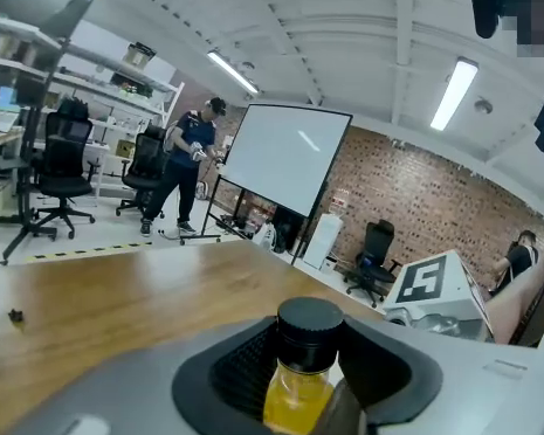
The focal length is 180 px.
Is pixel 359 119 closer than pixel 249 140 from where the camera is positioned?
No

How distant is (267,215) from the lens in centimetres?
298.0

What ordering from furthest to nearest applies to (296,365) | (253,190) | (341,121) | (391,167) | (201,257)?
(391,167)
(253,190)
(341,121)
(201,257)
(296,365)

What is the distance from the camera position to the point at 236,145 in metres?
1.98

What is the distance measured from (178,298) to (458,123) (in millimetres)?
3451

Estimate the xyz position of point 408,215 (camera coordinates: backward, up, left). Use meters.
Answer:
(-2.233, 0.062, -2.097)

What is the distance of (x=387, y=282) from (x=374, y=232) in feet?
2.38

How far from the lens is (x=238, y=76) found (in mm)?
2656

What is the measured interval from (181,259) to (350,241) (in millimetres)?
2750

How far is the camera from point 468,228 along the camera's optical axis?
1714 millimetres

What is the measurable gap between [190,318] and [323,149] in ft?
4.74

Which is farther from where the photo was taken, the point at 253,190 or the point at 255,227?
the point at 255,227

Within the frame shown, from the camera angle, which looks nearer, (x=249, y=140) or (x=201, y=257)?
(x=201, y=257)

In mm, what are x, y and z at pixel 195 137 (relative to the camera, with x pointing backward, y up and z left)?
(-1788, 839, 814)

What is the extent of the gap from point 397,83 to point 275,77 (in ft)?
7.77

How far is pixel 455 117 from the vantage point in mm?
1508

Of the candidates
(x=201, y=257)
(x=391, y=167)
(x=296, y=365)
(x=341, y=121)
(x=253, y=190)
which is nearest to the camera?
(x=296, y=365)

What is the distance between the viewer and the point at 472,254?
1646 millimetres

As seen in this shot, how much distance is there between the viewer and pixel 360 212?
104.11 inches

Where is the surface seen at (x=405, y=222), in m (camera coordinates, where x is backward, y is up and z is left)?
(-2.255, -0.051, -2.047)

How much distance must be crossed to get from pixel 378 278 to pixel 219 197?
3618 mm

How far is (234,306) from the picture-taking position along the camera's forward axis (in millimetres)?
333

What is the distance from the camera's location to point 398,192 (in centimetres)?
234.0
